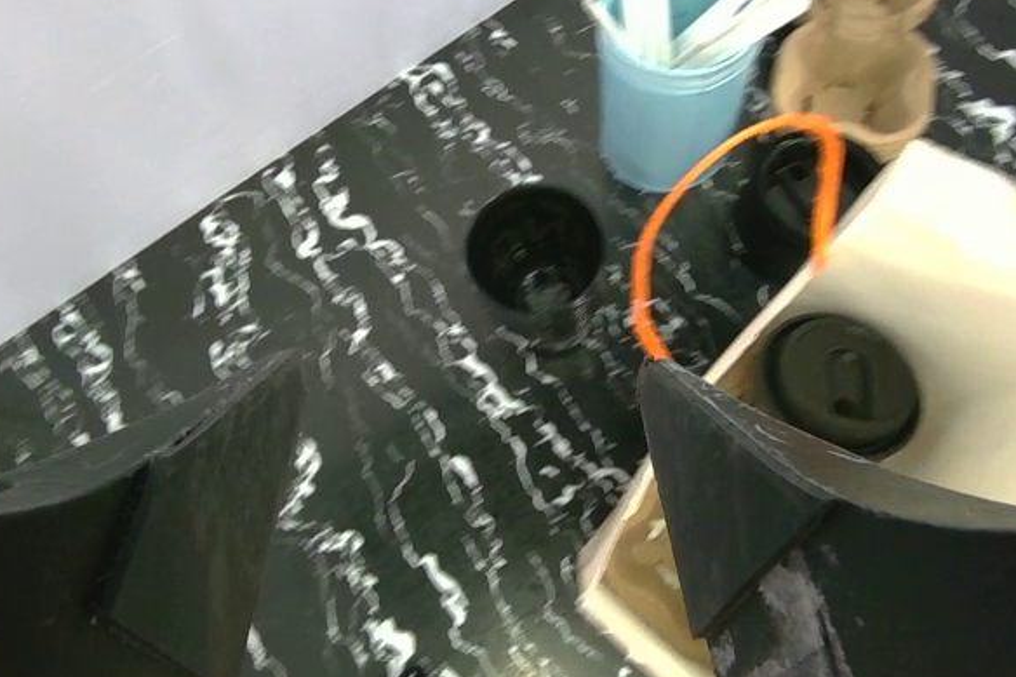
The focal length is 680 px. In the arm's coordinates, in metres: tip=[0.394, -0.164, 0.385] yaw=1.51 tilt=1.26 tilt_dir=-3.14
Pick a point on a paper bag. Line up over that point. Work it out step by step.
Paper bag: at (964, 253)
Where the gripper would land: (569, 503)
Error right in the image ~ 0.180 m
Error up in the image ~ 0.082 m
Image right, in the arm's axes = (cos(yaw), sin(yaw)) = (cos(1.51), sin(1.51)) = (0.061, 0.998)
Image up, in the arm's axes = (-sin(yaw), cos(yaw)) = (-0.998, 0.061)
Move = error right * image right + error up * image up = 0.180 * (0.061, 0.998) + 0.082 * (-0.998, 0.061) = (-0.071, 0.185) m
Goal = tip + move = (0.394, -0.164) + (-0.071, 0.185) = (0.323, 0.021) m
Length of the move = sqrt((-0.071)**2 + 0.185**2) = 0.198 m
Lined up to begin with (within 0.02 m)? 0.198 >= 0.02, so no
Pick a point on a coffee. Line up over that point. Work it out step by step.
Coffee: at (842, 378)
Where the gripper would land: (569, 503)
Error right in the image ~ 0.158 m
Error up in the image ~ 0.055 m
Image right, in the arm's axes = (cos(yaw), sin(yaw)) = (cos(1.51), sin(1.51)) = (0.061, 0.998)
Image up, in the arm's axes = (-sin(yaw), cos(yaw)) = (-0.998, 0.061)
Move = error right * image right + error up * image up = 0.158 * (0.061, 0.998) + 0.055 * (-0.998, 0.061) = (-0.045, 0.161) m
Goal = tip + move = (0.394, -0.164) + (-0.045, 0.161) = (0.349, -0.003) m
Length of the move = sqrt((-0.045)**2 + 0.161**2) = 0.167 m
Lined up to begin with (within 0.02 m)? 0.167 >= 0.02, so no
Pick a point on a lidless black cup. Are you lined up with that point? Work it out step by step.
Lidless black cup: at (533, 249)
Where the gripper would land: (569, 503)
Error right in the image ~ -0.015 m
Error up in the image ~ 0.166 m
Image right, in the arm's axes = (cos(yaw), sin(yaw)) = (cos(1.51), sin(1.51)) = (0.061, 0.998)
Image up, in the arm's axes = (-sin(yaw), cos(yaw)) = (-0.998, 0.061)
Move = error right * image right + error up * image up = -0.015 * (0.061, 0.998) + 0.166 * (-0.998, 0.061) = (-0.167, -0.005) m
Goal = tip + move = (0.394, -0.164) + (-0.167, -0.005) = (0.227, -0.169) m
Length of the move = sqrt((-0.167)**2 + (-0.005)**2) = 0.167 m
Lined up (within 0.02 m)? 0.167 >= 0.02, so no
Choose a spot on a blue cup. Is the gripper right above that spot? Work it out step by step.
Blue cup: at (667, 96)
Where the gripper would land: (569, 503)
Error right in the image ~ 0.080 m
Error up in the image ~ 0.239 m
Image right, in the arm's axes = (cos(yaw), sin(yaw)) = (cos(1.51), sin(1.51)) = (0.061, 0.998)
Image up, in the arm's axes = (-sin(yaw), cos(yaw)) = (-0.998, 0.061)
Move = error right * image right + error up * image up = 0.080 * (0.061, 0.998) + 0.239 * (-0.998, 0.061) = (-0.234, 0.094) m
Goal = tip + move = (0.394, -0.164) + (-0.234, 0.094) = (0.160, -0.070) m
Length of the move = sqrt((-0.234)**2 + 0.094**2) = 0.252 m
Lined up (within 0.02 m)? 0.252 >= 0.02, so no
